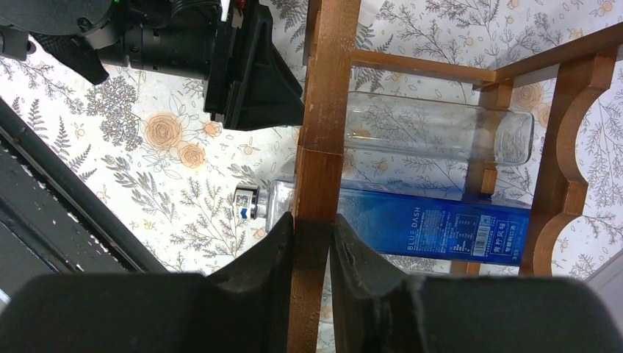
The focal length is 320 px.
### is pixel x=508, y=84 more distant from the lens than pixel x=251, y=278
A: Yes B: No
A

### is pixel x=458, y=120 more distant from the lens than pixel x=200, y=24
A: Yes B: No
A

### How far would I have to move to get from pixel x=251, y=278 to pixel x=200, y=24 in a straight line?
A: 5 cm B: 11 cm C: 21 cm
C

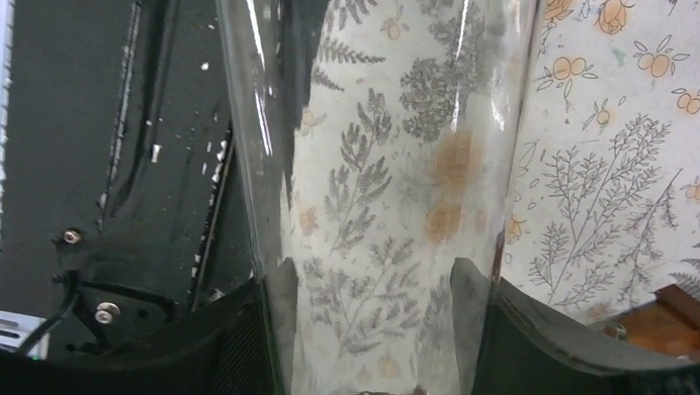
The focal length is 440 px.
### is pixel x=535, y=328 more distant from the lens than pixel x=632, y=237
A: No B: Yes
A

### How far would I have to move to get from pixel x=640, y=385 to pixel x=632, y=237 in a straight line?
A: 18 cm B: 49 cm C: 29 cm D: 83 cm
C

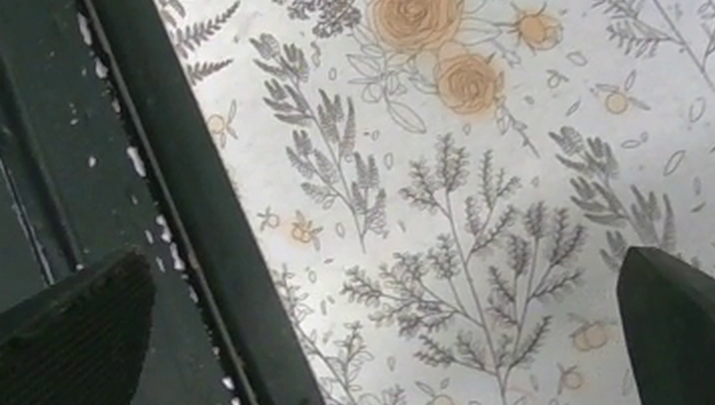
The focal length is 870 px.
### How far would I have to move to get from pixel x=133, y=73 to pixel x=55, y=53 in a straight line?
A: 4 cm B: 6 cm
A

